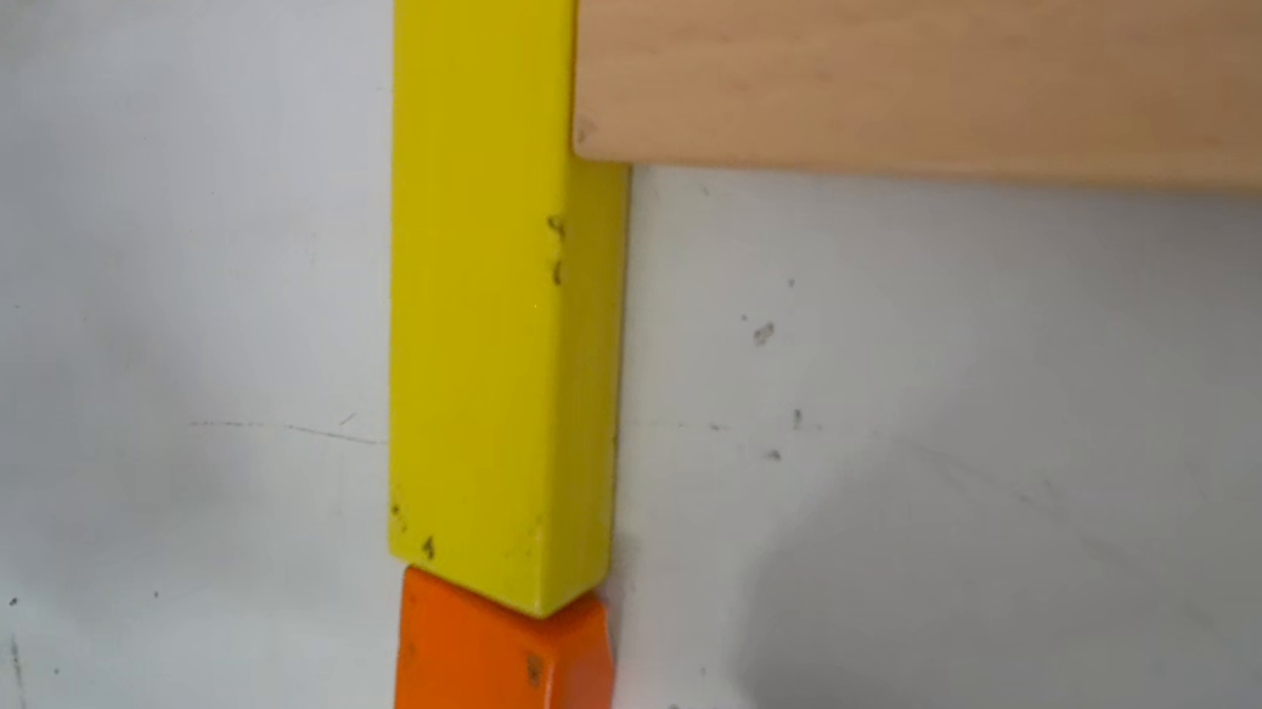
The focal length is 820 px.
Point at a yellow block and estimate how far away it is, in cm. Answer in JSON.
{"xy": [511, 218], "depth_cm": 9.6}
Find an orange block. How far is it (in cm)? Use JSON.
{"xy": [502, 684], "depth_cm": 10.4}
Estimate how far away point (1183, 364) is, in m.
0.077
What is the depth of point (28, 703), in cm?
21.5
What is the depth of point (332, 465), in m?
0.142
